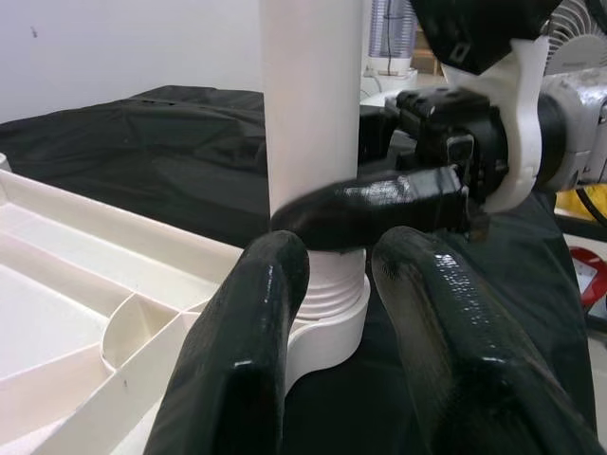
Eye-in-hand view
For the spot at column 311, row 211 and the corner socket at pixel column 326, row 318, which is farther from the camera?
The corner socket at pixel column 326, row 318.
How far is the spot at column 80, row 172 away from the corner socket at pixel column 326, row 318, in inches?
~11.7 inches.
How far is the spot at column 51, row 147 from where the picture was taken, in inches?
~15.6 inches.
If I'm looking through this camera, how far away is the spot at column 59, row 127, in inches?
~17.1 inches.
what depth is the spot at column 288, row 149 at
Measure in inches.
~5.6 inches.
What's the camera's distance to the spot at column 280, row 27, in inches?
~5.1 inches.
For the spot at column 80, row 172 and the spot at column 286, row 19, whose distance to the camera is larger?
The spot at column 80, row 172.
